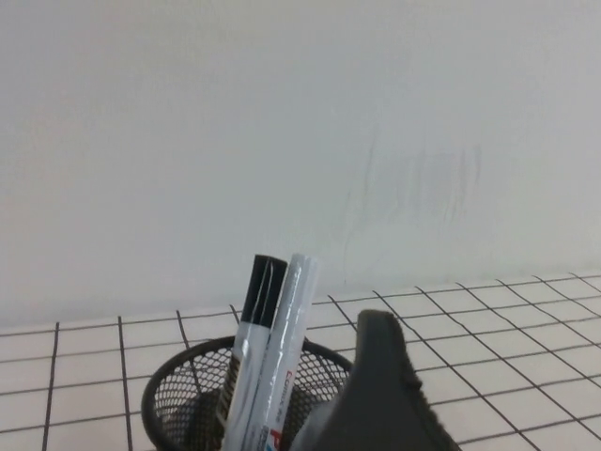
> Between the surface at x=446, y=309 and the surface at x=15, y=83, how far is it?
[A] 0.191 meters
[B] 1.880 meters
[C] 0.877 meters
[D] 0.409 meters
D
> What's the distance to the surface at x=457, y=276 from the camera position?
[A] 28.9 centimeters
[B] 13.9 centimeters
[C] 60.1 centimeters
C
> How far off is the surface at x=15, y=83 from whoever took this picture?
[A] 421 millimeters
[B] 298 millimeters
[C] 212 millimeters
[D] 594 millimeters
A
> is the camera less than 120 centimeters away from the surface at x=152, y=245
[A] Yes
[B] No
A
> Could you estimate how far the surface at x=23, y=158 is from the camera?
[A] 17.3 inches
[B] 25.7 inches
A
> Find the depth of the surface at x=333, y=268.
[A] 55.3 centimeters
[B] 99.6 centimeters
A
